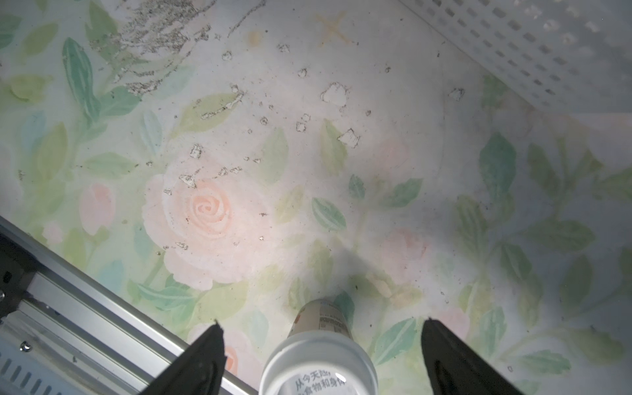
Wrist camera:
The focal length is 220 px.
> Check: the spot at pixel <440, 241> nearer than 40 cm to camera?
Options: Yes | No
Yes
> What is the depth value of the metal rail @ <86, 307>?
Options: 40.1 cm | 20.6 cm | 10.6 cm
20.6 cm
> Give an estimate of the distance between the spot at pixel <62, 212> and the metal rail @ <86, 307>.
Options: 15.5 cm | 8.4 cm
8.4 cm
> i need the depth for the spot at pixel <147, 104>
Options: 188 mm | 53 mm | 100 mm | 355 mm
188 mm
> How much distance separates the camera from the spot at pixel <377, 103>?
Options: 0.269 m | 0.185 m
0.185 m
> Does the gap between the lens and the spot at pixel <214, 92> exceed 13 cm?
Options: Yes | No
Yes
